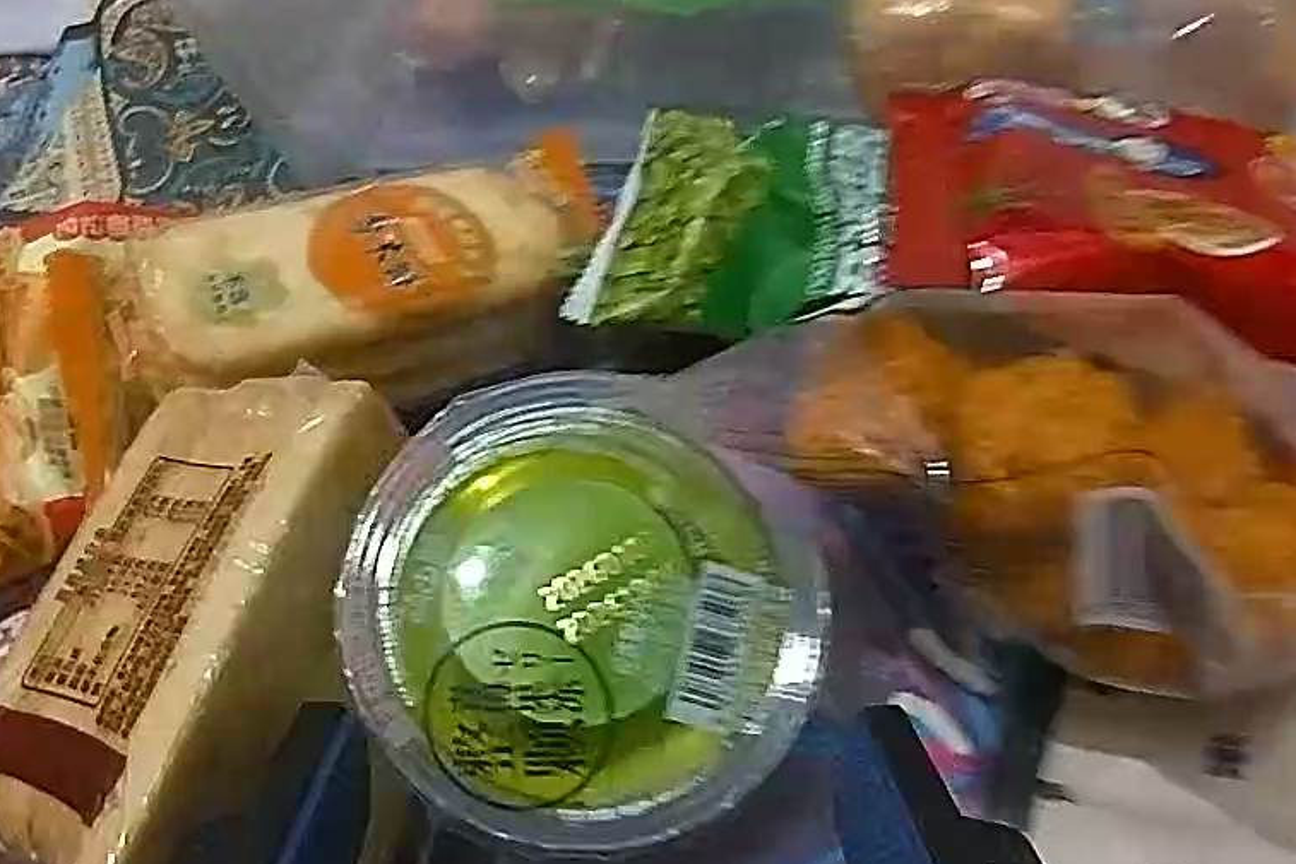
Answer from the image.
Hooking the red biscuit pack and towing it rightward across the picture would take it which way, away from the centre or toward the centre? Away from the centre.
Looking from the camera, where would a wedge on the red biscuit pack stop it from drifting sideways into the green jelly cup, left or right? Left.
